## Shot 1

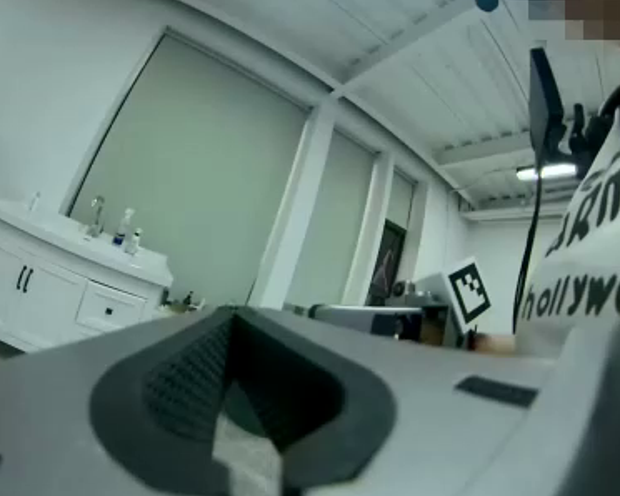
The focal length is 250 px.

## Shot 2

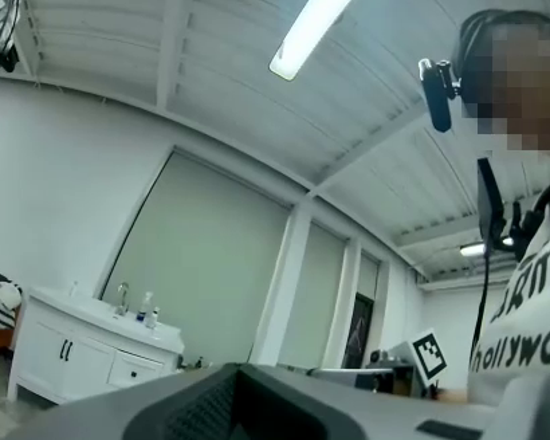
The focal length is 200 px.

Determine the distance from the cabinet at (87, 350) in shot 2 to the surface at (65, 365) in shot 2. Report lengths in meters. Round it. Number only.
0.2

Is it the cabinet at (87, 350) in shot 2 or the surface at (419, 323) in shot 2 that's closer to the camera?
cabinet at (87, 350) in shot 2

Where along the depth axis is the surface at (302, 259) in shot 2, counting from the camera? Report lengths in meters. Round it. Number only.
2.2

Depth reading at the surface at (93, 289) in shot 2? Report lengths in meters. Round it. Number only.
1.1

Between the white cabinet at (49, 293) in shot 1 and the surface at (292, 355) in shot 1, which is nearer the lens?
surface at (292, 355) in shot 1

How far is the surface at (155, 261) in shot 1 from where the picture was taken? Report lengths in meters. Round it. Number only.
1.3

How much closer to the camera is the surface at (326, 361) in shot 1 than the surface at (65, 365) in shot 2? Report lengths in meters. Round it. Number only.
0.5

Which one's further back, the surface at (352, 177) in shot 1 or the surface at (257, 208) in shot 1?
surface at (352, 177) in shot 1

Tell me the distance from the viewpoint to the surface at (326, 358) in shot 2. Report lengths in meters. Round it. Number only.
2.1

